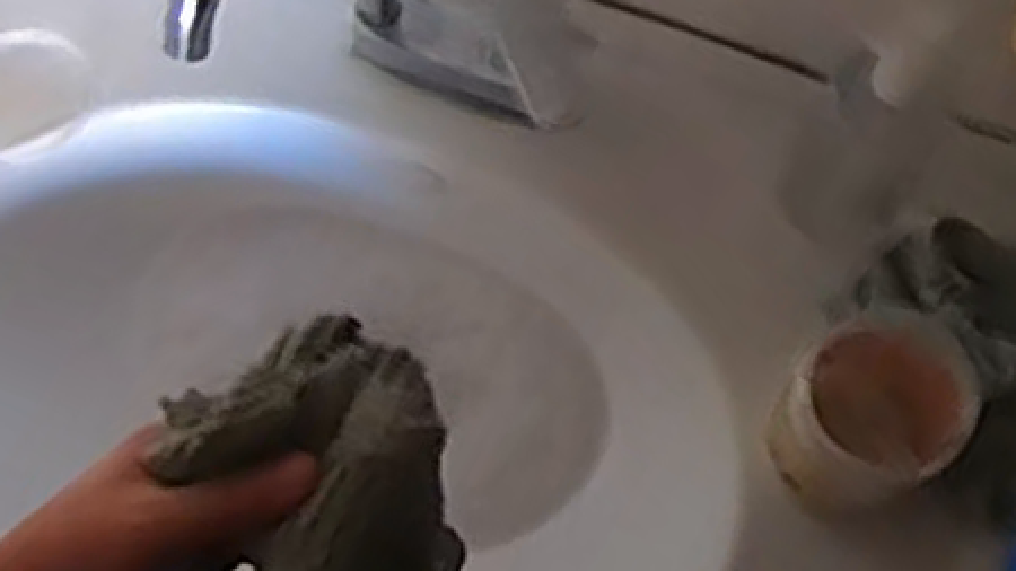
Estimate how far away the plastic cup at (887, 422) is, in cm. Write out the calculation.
Edge pixels: (775, 469), (965, 350)
True size ~ 11.7 cm
Size in the image = sqrt((965 - 775)**2 + (469 - 350)**2) = 224 px
Focal length ~ 1380 px
Depth = focal length * true size / size in the image = 1380 * 11.7 / 224 = 72.1 cm
